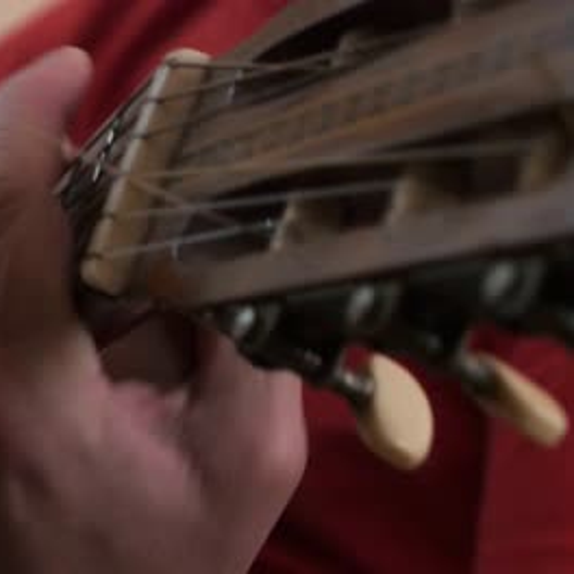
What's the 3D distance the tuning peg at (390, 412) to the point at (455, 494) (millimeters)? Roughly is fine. distance from the tuning peg at (390, 412) to the point at (455, 494) is roughly 117 millimetres
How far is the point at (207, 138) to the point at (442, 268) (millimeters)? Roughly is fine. Straight-line distance, the point at (207, 138) to the point at (442, 268): 88 millimetres.
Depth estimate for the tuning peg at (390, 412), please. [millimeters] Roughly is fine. The image puts the tuning peg at (390, 412) at a depth of 375 millimetres.
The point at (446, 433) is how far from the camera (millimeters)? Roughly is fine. The scene depth at the point at (446, 433) is 479 millimetres.
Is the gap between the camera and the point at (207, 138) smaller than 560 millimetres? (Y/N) Y
